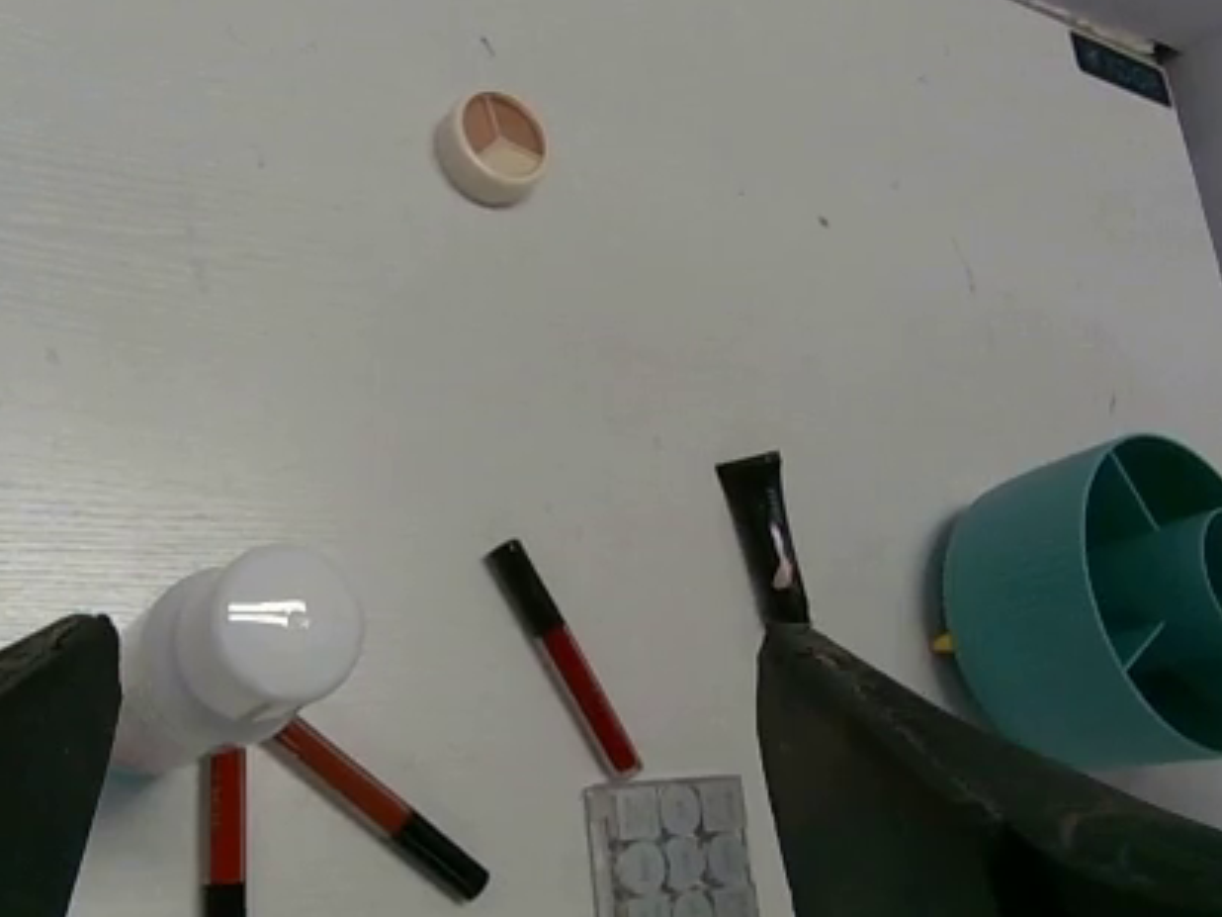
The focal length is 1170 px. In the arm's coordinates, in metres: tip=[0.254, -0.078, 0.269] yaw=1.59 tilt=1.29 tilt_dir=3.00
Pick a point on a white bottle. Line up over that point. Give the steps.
White bottle: at (241, 645)
Where the gripper would land: (52, 823)
Offset right in the image ≈ 0.008 m
Offset up in the image ≈ 0.025 m
Image right, in the arm's axes = (cos(yaw), sin(yaw)) = (cos(1.59), sin(1.59)) = (-0.019, 1.000)
Image up, in the arm's axes = (-sin(yaw), cos(yaw)) = (-1.000, -0.019)
Move = offset right * image right + offset up * image up = 0.008 * (-0.019, 1.000) + 0.025 * (-1.000, -0.019) = (-0.025, 0.008) m
New position = tip + move = (0.254, -0.078) + (-0.025, 0.008) = (0.229, -0.070) m
Distance to move = sqrt((-0.025)^2 + 0.008^2) = 0.026 m
Lined up before moving (within 0.02 m)? 0.026 >= 0.02, so no
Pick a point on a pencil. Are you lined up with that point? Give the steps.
Pencil: at (511, 562)
Where the gripper would land: (52, 823)
Offset right in the image ≈ 0.155 m
Offset up in the image ≈ 0.107 m
Image right, in the arm's axes = (cos(yaw), sin(yaw)) = (cos(1.59), sin(1.59)) = (-0.019, 1.000)
Image up, in the arm's axes = (-sin(yaw), cos(yaw)) = (-1.000, -0.019)
Move = offset right * image right + offset up * image up = 0.155 * (-0.019, 1.000) + 0.107 * (-1.000, -0.019) = (-0.110, 0.153) m
New position = tip + move = (0.254, -0.078) + (-0.110, 0.153) = (0.144, 0.075) m
Distance to move = sqrt((-0.110)^2 + 0.153^2) = 0.188 m
Lined up (within 0.02 m)? 0.188 >= 0.02, so no
